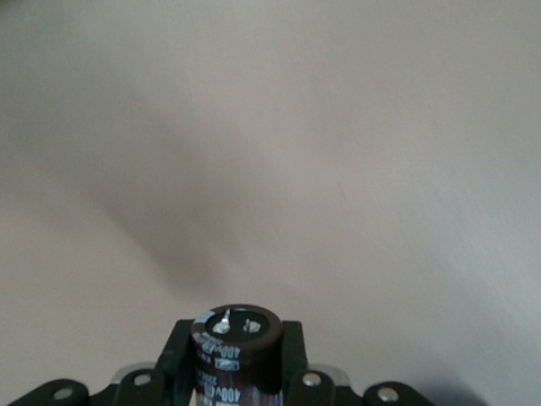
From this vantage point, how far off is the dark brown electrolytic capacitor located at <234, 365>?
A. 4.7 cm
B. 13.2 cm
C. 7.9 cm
B.
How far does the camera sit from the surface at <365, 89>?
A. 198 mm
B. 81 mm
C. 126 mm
A.
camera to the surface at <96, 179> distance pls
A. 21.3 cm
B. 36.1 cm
A.
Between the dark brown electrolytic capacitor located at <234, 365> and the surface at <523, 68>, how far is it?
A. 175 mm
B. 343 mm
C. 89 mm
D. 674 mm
A.
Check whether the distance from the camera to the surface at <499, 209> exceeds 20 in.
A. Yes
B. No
B.
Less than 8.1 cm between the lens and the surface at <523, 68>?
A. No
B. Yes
A.
